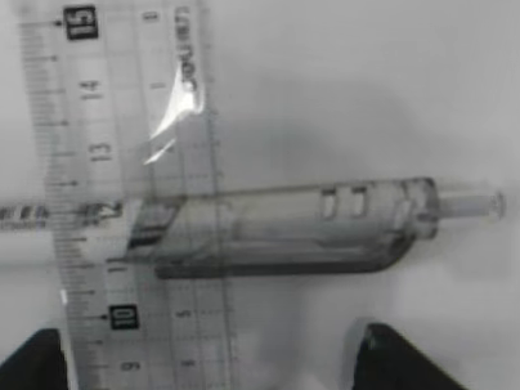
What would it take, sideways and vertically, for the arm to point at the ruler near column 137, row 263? 13mm left and 18mm up in the tool frame.
